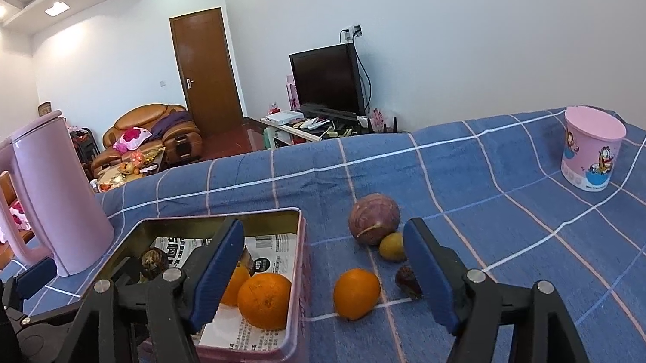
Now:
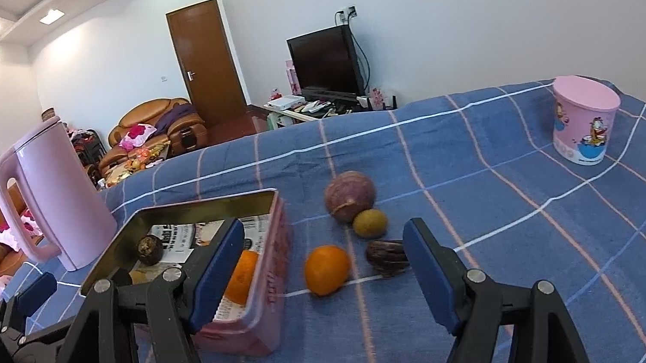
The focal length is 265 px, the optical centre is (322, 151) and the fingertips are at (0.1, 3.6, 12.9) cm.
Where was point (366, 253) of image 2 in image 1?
[397, 276]
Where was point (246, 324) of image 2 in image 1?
[284, 354]
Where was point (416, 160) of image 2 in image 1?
[434, 184]
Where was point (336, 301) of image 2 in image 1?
[365, 324]
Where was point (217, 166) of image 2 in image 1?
[228, 180]
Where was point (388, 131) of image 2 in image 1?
[408, 154]
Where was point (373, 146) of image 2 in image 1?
[393, 168]
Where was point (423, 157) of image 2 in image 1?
[441, 181]
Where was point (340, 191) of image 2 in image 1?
[368, 214]
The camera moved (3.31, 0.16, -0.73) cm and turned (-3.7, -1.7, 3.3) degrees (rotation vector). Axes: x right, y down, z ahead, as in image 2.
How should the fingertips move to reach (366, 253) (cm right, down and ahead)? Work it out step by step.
In image 1: (397, 276)
Lens distortion: too large to triangulate
Depth ≈ 17.9 cm
Right of the camera ≈ 3.2 cm
Down from the camera ≈ 7.4 cm
Offset = (right, down, depth) - fingertips = (3.2, 7.4, 17.9) - (0.1, 3.6, 12.9) = (3.1, 3.8, 5.0) cm
Between the fingers? no
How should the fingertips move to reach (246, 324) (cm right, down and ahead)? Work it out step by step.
In image 1: (284, 354)
Lens distortion: too large to triangulate
Depth ≈ 12.5 cm
Right of the camera ≈ -4.4 cm
Down from the camera ≈ 10.0 cm
Offset = (right, down, depth) - fingertips = (-4.4, 10.0, 12.5) - (0.1, 3.6, 12.9) = (-4.5, 6.4, -0.4) cm
Between the fingers? no
